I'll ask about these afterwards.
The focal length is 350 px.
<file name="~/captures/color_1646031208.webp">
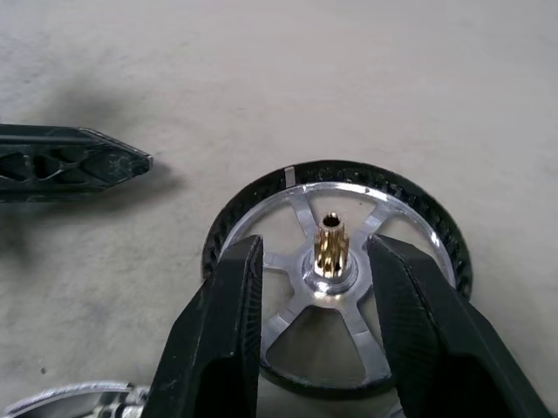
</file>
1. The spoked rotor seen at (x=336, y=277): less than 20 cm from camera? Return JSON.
{"value": true}
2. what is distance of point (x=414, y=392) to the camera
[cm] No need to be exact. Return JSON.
{"value_cm": 7}
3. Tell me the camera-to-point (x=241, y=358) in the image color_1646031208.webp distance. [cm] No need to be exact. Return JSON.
{"value_cm": 6}
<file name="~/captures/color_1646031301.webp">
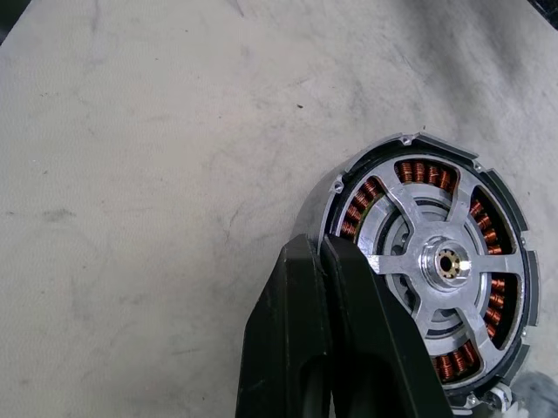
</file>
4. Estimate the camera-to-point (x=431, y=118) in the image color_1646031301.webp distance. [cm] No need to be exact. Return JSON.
{"value_cm": 17}
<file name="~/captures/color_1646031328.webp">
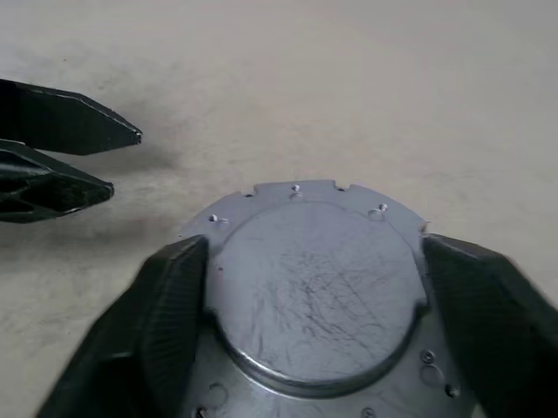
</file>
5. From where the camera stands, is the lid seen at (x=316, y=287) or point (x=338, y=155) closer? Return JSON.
{"value": "lid seen at (x=316, y=287)"}
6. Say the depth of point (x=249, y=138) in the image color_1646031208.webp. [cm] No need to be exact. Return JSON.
{"value_cm": 18}
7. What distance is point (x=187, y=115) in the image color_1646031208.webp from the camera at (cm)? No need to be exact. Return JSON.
{"value_cm": 19}
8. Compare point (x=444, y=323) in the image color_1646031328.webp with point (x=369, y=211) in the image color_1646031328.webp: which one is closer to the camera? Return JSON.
{"value": "point (x=444, y=323) in the image color_1646031328.webp"}
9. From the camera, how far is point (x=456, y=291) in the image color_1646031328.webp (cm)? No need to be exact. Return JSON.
{"value_cm": 8}
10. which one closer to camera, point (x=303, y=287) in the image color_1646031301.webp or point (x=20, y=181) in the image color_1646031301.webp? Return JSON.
{"value": "point (x=303, y=287) in the image color_1646031301.webp"}
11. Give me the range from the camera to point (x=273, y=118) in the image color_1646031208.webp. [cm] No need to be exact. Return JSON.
{"value_cm": 18}
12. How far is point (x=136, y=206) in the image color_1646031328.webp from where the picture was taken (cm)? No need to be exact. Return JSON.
{"value_cm": 15}
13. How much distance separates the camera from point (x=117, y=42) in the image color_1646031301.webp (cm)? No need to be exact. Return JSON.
{"value_cm": 12}
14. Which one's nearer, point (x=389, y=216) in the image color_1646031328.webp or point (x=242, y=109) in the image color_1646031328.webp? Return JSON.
{"value": "point (x=389, y=216) in the image color_1646031328.webp"}
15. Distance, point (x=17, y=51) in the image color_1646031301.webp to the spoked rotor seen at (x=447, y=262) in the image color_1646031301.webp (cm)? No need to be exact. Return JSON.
{"value_cm": 15}
